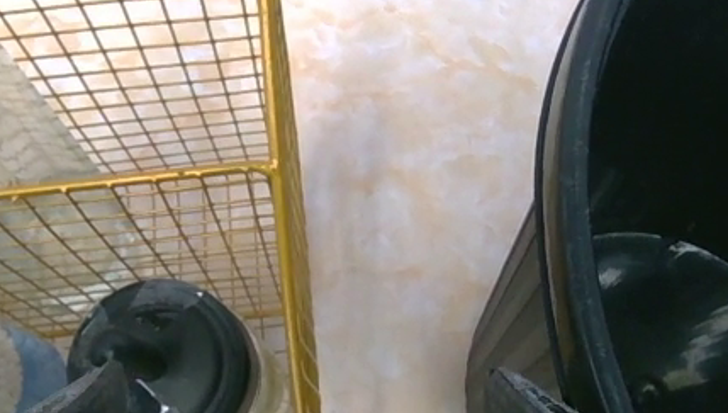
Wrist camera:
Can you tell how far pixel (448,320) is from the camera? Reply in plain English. It's roughly 39.8 centimetres from the lens.
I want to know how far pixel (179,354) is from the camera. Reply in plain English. Close to 23.7 centimetres.
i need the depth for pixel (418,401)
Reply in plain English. Close to 38.2 centimetres.
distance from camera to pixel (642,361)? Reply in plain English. 38.7 centimetres from the camera.
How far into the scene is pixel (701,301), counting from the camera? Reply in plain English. 39.8 centimetres or so.
